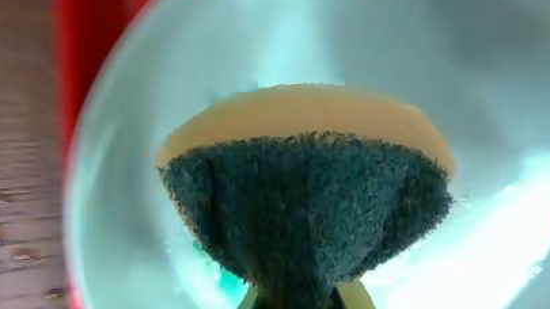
Quick one: depth of pixel 508,218? (Unit: cm) No need to be exact. Answer: 16
How far does the camera sit from pixel 352,247? (Unit: cm) No need to be exact. Answer: 8
Give the 3D distance separating pixel 518,306 and pixel 493,86. (Unit: cm) No need to be exact. Answer: 9
How far is pixel 493,86 from me, looking through this camera? (Unit: cm) No need to be exact. Answer: 15
distance pixel 508,218 and pixel 273,274
(Unit: cm) No need to be exact. Answer: 12
Is pixel 431,125 further back in the scene than pixel 273,274? Answer: Yes
